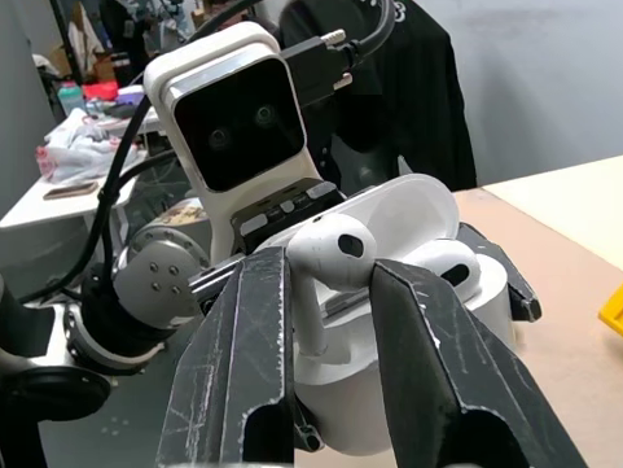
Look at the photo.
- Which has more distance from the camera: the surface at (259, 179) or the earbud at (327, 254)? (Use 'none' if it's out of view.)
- the surface at (259, 179)
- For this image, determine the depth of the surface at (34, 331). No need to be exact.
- 306 mm
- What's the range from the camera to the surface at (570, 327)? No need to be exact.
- 422 mm
